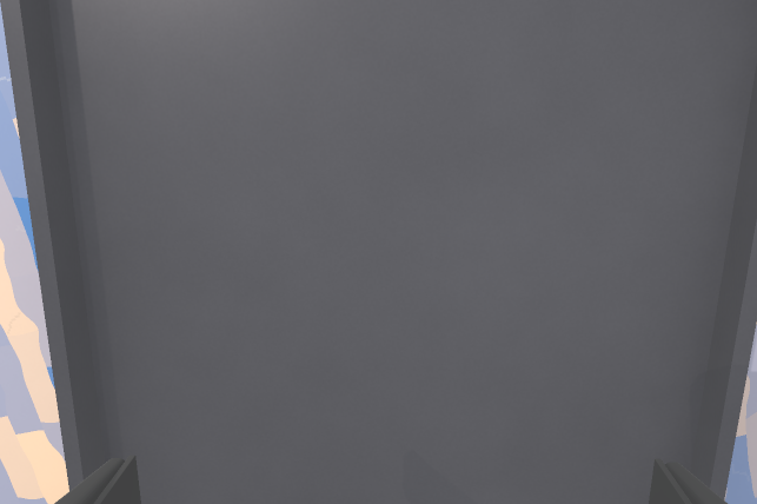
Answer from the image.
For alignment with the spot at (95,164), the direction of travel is left.
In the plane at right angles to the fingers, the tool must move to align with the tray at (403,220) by 0.1 cm to the right and 2.7 cm up.
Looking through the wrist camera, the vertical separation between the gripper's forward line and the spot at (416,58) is 6.6 cm up.
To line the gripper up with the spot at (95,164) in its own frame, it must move 4.1 cm up.
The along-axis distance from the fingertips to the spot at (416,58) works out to 6.7 cm.
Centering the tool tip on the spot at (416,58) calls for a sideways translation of 0.4 cm to the right.
